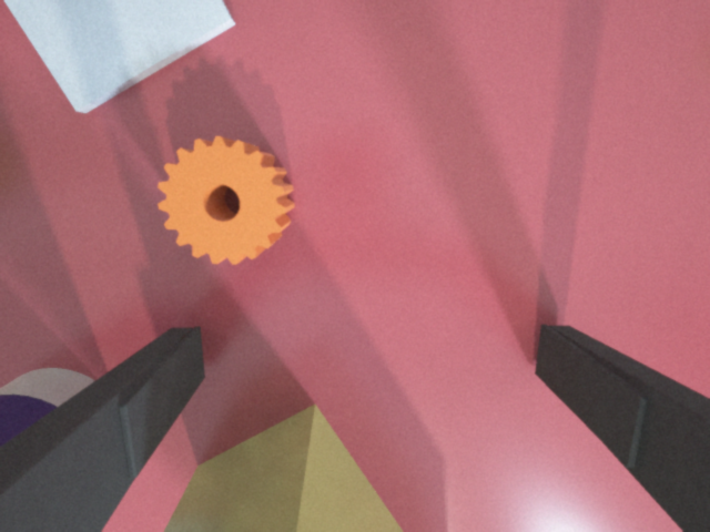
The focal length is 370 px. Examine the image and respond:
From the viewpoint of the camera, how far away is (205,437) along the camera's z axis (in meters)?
0.128

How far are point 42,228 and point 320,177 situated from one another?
0.272ft

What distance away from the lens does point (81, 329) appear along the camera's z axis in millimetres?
118

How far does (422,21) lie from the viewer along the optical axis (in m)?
0.099

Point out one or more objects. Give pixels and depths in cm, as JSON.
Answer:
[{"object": "gear", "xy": [210, 208], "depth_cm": 9.6}]

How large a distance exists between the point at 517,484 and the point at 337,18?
0.161 m

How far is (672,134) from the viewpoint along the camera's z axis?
0.106 m

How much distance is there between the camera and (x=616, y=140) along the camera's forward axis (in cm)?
10.6

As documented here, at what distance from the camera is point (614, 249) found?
11.4 centimetres

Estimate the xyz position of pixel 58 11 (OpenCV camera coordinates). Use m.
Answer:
(-0.074, -0.064, 0.094)

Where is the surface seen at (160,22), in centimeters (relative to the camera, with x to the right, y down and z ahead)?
(-4.9, -6.1, 9.4)

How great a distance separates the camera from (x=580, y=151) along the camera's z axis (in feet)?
0.351

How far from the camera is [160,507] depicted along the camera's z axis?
5.28 inches
